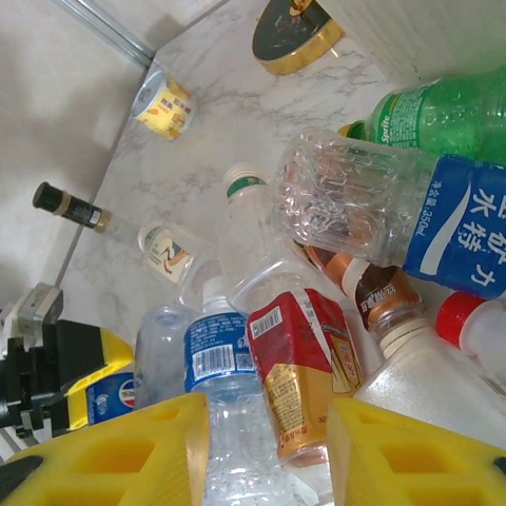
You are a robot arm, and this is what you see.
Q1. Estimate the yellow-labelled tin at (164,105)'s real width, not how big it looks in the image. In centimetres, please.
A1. 8.7 cm.

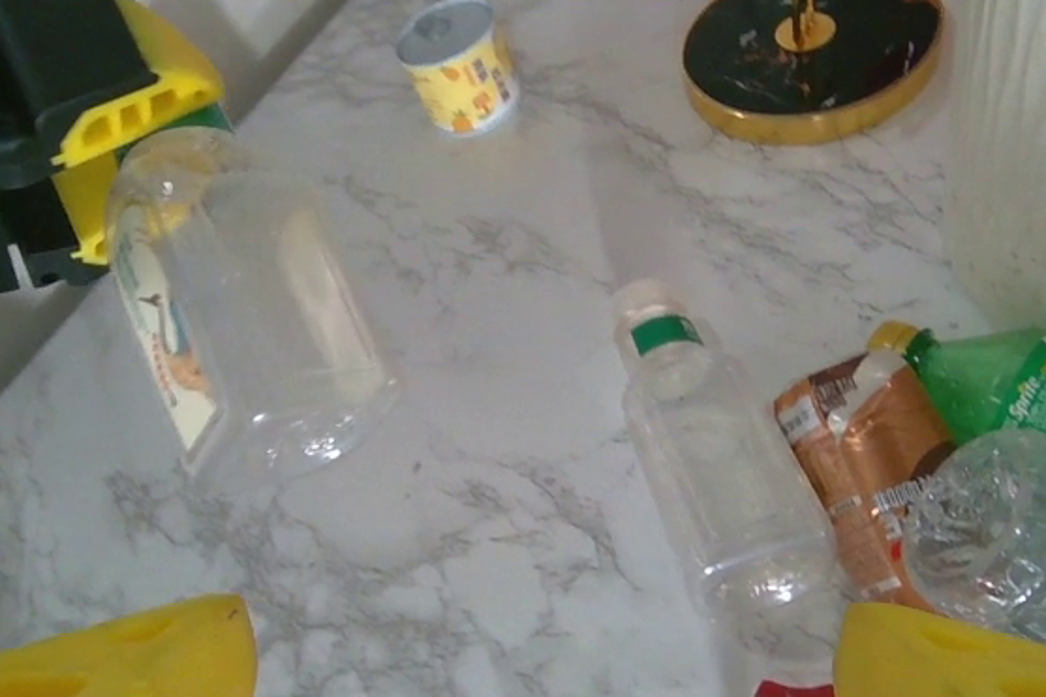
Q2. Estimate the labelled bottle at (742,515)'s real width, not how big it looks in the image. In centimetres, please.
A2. 5.6 cm.

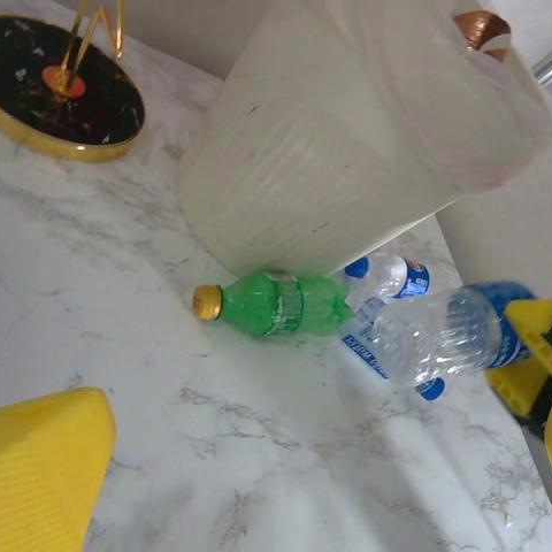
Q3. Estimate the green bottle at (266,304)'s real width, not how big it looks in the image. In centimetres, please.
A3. 5.8 cm.

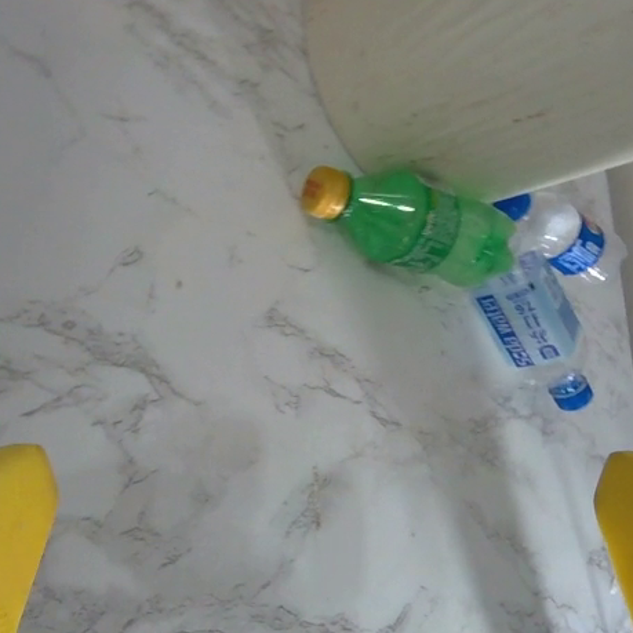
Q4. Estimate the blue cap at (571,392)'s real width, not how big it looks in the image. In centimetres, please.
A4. 3.1 cm.

